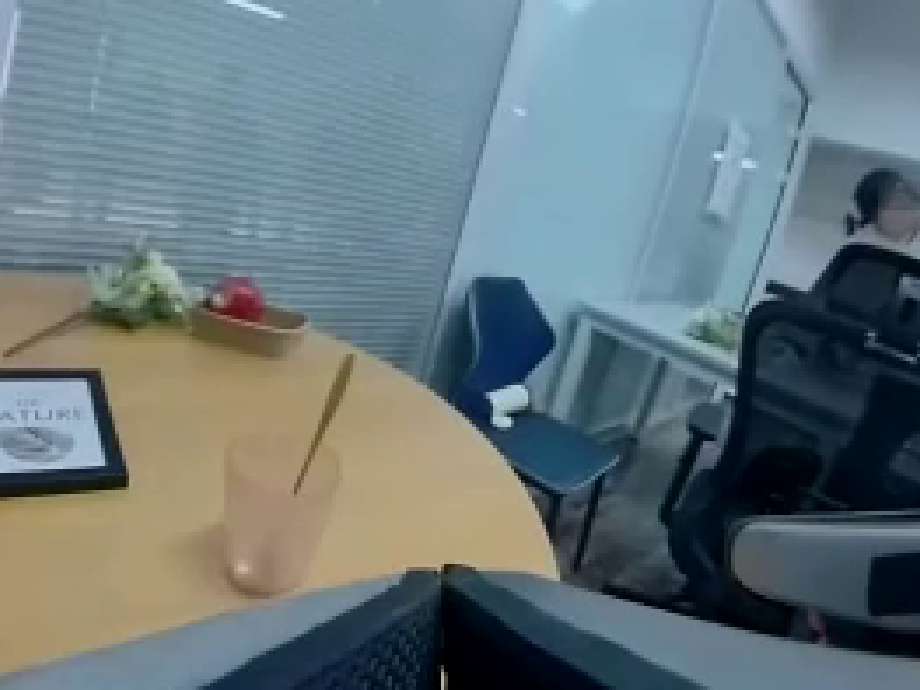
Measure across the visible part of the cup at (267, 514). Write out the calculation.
True size ≈ 6.9 cm
Endpoints: (225, 514), (330, 514)
Apparent size = 330 - 225 = 105 px
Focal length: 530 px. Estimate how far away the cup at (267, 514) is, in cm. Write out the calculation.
Distance from the camera = focal length · true size / apparent size = 530 · 6.9 / 105 = 34.8 cm
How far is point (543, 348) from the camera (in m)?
1.613
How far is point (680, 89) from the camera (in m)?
1.873
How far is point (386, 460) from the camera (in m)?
0.555
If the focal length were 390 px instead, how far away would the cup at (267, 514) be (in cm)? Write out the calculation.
Distance from the camera = focal length · true size / apparent size = 390 · 6.9 / 105 = 25.6 cm
